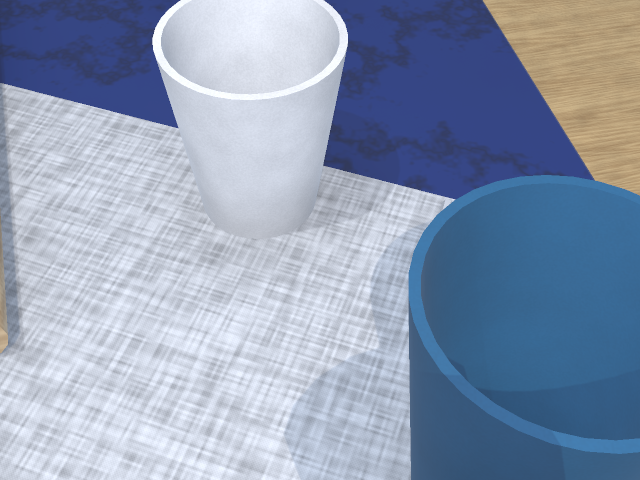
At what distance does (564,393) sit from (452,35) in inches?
9.44

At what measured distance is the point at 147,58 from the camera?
0.434m

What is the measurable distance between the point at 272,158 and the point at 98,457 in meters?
0.122

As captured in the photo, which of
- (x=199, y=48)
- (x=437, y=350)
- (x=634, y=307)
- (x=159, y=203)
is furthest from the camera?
(x=159, y=203)

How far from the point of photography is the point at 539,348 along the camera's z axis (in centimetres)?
26.5

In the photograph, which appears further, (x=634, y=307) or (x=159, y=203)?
(x=159, y=203)

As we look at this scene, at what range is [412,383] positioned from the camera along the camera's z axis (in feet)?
0.712

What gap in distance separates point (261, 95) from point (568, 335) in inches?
4.97

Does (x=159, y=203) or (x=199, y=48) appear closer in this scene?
(x=199, y=48)

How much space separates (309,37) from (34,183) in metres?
0.140

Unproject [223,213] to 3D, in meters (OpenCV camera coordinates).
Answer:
(-0.039, -0.011, 0.347)

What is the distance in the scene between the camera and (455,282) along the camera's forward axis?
0.235 metres

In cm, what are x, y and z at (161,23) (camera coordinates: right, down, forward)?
(-5.8, -8.0, 31.2)

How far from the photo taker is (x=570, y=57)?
5.758 feet

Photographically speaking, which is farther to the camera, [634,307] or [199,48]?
[199,48]

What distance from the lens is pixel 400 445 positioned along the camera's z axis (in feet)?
0.972

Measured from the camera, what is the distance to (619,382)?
0.814 feet

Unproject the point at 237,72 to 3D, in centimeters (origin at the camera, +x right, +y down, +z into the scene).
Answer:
(-3.4, -7.0, 35.3)

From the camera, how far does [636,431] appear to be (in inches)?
9.41

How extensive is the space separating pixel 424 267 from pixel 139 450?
0.140 m

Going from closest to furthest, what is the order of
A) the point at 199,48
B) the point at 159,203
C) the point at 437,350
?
the point at 437,350 → the point at 199,48 → the point at 159,203

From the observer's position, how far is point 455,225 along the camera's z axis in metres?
0.217

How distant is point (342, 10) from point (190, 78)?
15.5 cm
